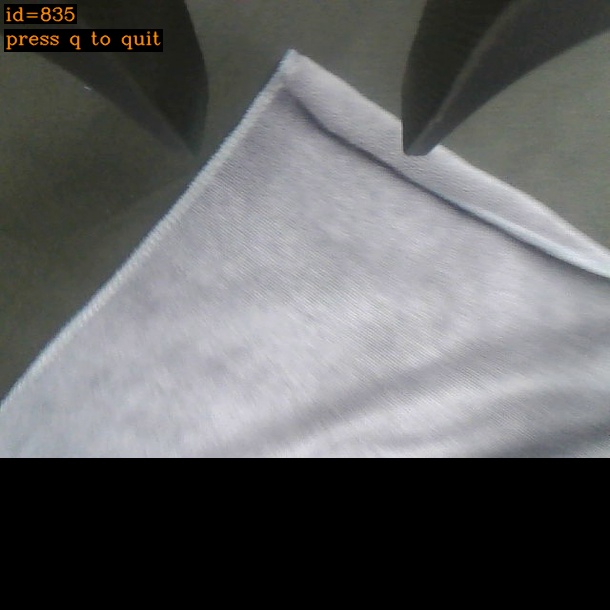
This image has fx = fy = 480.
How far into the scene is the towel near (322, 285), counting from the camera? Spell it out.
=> twenty-three centimetres
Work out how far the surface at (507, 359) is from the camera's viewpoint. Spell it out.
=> twenty-five centimetres
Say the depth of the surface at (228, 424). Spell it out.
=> twenty-three centimetres
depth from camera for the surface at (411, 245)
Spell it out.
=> twenty-four centimetres
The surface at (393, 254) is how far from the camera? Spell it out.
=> twenty-four centimetres
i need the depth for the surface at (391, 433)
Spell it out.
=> twenty-four centimetres
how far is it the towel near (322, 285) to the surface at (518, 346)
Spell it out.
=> eleven centimetres
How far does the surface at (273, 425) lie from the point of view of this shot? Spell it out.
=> twenty-four centimetres
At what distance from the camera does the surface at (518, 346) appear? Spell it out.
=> twenty-five centimetres
